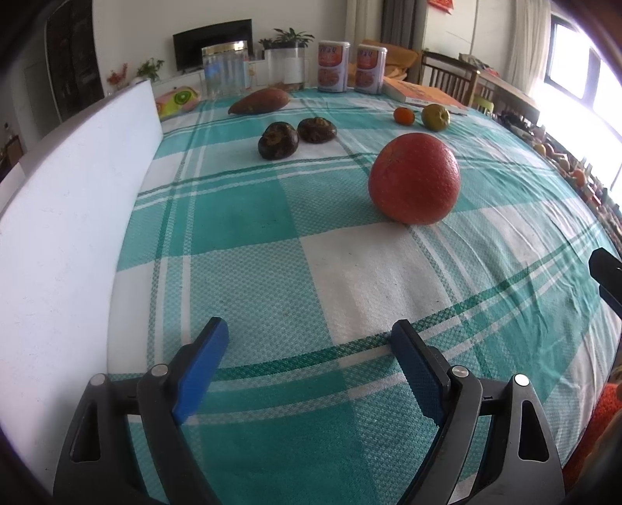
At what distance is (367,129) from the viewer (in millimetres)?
280

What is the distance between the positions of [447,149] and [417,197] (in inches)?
1.78

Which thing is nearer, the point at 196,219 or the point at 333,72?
the point at 196,219

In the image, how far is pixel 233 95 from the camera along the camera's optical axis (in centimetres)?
38.3

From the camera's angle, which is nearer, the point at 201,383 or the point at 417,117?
the point at 201,383

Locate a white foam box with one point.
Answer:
(74, 218)

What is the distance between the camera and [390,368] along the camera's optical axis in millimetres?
104

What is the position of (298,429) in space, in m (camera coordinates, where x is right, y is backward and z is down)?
(-0.004, -0.087, 0.077)

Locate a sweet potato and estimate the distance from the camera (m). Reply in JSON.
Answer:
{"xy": [259, 101], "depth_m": 0.300}

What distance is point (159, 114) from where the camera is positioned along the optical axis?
322 mm

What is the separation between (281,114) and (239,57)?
0.188 metres

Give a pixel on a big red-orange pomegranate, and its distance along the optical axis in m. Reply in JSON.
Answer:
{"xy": [414, 179], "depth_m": 0.130}

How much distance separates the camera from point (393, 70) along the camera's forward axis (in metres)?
1.341

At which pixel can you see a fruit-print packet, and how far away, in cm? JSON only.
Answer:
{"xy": [177, 101], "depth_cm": 32.9}

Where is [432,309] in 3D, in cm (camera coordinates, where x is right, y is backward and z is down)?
(7.2, -12.4, 3.0)

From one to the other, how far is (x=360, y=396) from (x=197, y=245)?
0.135 meters

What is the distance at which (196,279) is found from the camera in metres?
0.135

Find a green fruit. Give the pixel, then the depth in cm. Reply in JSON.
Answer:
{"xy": [435, 117], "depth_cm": 28.8}

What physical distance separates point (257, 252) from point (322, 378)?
0.278 ft

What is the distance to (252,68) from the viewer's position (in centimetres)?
35.8

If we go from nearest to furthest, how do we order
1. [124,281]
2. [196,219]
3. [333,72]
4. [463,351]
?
[463,351] < [124,281] < [196,219] < [333,72]

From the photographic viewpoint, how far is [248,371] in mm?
104

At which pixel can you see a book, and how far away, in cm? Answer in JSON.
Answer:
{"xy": [424, 93], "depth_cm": 41.8}
